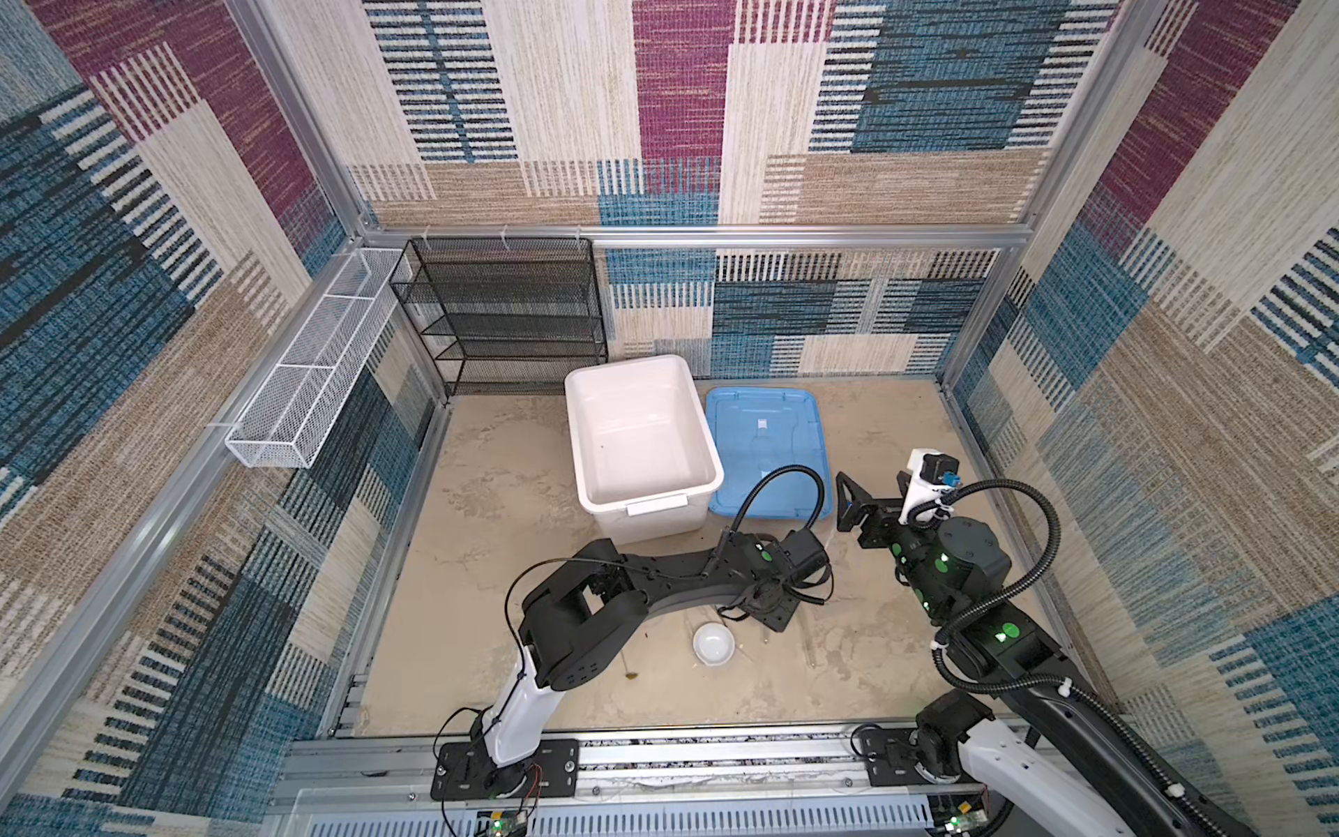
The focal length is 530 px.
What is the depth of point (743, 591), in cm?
61.8
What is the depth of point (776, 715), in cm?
79.0
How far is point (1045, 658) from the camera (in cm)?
51.8
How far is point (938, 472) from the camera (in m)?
0.600
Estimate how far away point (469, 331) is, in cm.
114.8
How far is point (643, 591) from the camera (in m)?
0.511
